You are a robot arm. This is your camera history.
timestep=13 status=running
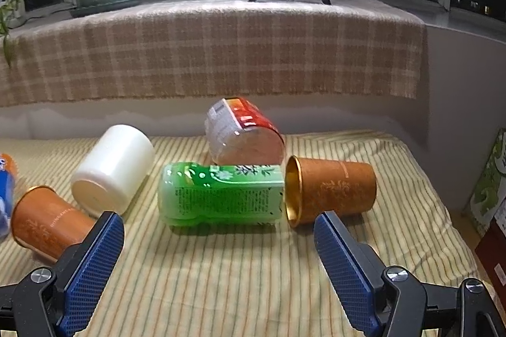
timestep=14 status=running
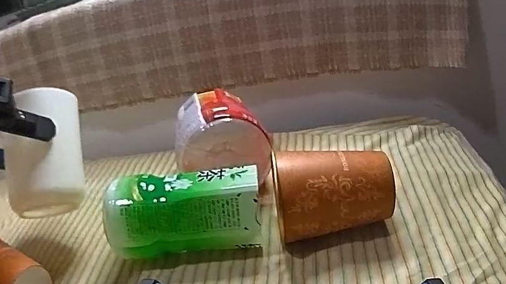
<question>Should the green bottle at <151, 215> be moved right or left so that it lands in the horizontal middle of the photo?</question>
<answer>right</answer>
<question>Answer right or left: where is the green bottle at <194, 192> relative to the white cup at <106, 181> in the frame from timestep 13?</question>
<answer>right</answer>
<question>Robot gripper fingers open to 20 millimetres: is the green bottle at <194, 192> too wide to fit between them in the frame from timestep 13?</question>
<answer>Yes</answer>
